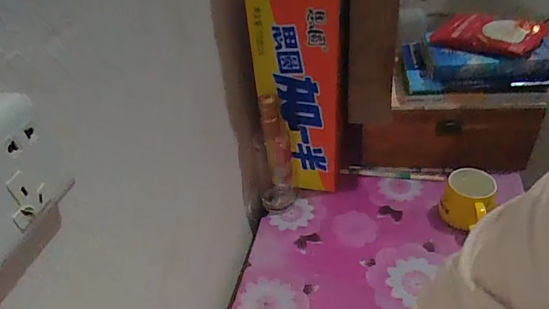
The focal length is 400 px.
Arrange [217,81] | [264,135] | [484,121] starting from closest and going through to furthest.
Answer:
1. [217,81]
2. [264,135]
3. [484,121]

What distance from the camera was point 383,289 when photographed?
704 mm

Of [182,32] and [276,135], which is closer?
[182,32]

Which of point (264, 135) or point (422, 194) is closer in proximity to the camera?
point (264, 135)

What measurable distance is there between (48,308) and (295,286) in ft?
1.372

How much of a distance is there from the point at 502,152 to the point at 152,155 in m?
0.794

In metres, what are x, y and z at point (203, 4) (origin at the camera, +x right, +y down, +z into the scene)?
(-0.098, -0.209, 0.559)

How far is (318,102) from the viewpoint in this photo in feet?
2.564

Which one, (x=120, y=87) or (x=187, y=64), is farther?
(x=120, y=87)

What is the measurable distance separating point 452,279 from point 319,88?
462mm

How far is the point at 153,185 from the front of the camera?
0.837 m

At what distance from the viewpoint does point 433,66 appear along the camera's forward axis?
880 mm

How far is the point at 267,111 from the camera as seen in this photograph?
0.749m

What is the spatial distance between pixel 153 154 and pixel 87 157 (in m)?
0.125

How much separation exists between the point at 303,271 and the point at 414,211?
0.281 m

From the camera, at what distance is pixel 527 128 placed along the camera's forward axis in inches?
34.74

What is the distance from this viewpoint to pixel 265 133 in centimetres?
77.2

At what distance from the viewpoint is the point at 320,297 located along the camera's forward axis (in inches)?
27.34

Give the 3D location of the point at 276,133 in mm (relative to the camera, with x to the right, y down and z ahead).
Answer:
(3, -40, 777)

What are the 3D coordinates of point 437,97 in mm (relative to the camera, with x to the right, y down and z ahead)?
(351, -124, 867)

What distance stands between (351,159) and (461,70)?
309 mm

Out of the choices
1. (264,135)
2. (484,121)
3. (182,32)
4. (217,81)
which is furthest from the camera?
(484,121)

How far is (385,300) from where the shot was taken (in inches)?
26.95
